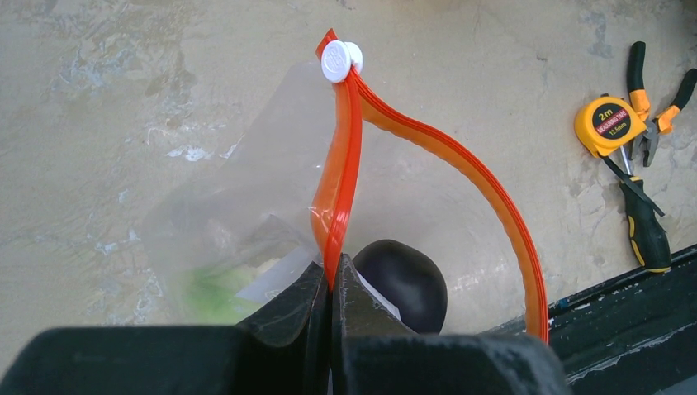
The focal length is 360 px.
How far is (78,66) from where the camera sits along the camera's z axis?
33.1 cm

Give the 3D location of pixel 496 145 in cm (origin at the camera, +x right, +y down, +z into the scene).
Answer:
(15.9, -5.6, 37.9)

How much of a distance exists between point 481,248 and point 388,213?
106mm

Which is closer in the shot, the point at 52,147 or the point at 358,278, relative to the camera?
the point at 358,278

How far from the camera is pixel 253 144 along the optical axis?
0.35 metres

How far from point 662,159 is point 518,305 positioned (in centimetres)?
24.6

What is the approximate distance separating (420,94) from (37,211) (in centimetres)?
37.6

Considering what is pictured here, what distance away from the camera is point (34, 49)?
32.8 cm

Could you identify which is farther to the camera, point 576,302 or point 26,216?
point 576,302

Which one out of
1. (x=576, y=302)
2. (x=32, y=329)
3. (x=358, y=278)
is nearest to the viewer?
(x=358, y=278)

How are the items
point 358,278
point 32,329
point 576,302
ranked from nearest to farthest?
1. point 358,278
2. point 32,329
3. point 576,302

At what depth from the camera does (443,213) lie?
0.37 metres

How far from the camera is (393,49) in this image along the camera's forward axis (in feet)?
1.22

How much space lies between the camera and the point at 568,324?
36.9 centimetres

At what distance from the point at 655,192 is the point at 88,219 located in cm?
59.2

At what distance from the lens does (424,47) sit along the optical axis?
1.239 feet

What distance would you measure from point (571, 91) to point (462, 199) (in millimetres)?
184

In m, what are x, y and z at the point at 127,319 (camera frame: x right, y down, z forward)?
(-0.198, 0.109, 0.319)

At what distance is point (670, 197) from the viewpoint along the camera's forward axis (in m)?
0.40

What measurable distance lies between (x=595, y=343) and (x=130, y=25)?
1.866 feet

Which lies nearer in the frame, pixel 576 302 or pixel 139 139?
pixel 139 139

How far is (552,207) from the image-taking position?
382mm

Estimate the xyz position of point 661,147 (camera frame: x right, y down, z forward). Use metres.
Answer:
(0.364, -0.058, 0.404)
